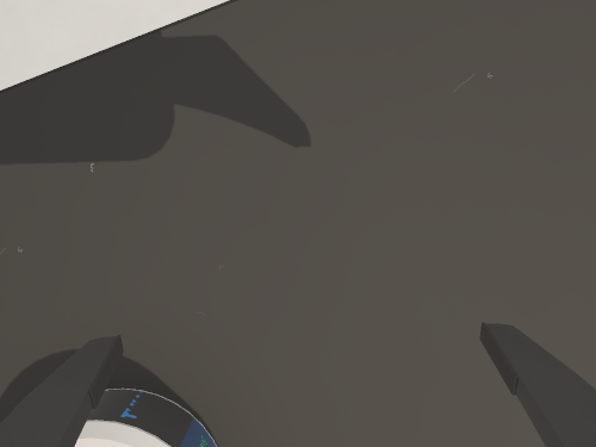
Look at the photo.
Report the point-to-point distance between point column 477, row 253 and point column 101, row 115. Measure in centimetres. Answer: 15.9 centimetres
Could you estimate how far point column 131, row 386 is from the camera (centimetres)? Answer: 20.8 centimetres
Estimate how far from the lens point column 477, row 253 is. Measure in centimetres. Answer: 20.0 centimetres
How far does the camera sit from point column 247, row 162 (centimetres)? Answer: 19.7 centimetres
